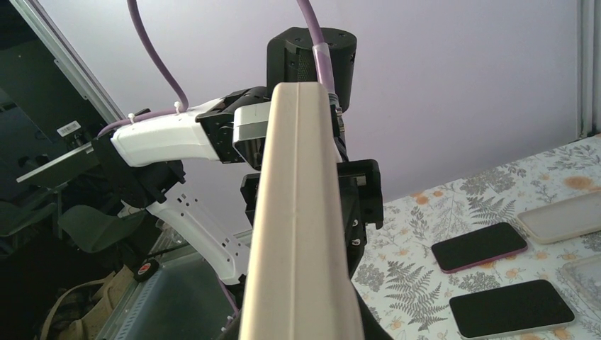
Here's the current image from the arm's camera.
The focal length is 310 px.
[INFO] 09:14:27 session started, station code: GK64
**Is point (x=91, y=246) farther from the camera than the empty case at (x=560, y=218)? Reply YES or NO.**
YES

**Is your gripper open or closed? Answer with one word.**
Closed

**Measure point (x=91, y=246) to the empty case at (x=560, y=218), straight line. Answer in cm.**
~219.9 cm

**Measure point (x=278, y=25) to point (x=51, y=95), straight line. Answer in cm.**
~61.9 cm

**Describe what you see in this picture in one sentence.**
A beige, tapered part stands in the foreground before a white and black robot arm with purple cables, with two dark-screened phones and pale cases on a floral cloth to the right and a dim room with a chair to the left.

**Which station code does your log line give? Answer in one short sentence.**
The station code is GK64.

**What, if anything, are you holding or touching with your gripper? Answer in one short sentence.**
I don't appear to be holding or touching anything.

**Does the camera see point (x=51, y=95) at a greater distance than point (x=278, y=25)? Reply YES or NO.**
YES

